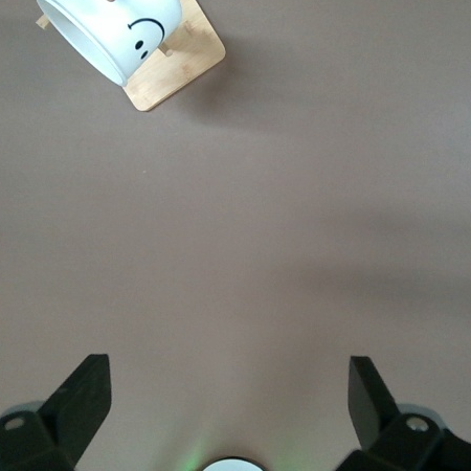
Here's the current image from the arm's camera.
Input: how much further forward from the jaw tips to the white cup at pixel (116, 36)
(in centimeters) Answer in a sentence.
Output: Measured along the approach axis, the fingertips are short of the white cup at pixel (116, 36) by 18.1 cm.
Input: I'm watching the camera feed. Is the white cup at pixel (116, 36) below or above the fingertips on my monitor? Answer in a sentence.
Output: The white cup at pixel (116, 36) appears above the fingertips in the photo.
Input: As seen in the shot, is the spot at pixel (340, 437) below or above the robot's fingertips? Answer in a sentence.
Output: The spot at pixel (340, 437) appears below the robot's fingertips in the shot.
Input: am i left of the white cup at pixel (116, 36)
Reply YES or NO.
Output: NO.
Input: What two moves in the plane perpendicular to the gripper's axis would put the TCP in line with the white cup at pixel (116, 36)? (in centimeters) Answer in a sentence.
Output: To center the white cup at pixel (116, 36) on the tool axis, the gripper moves 10.3 cm left and 20.0 cm up.
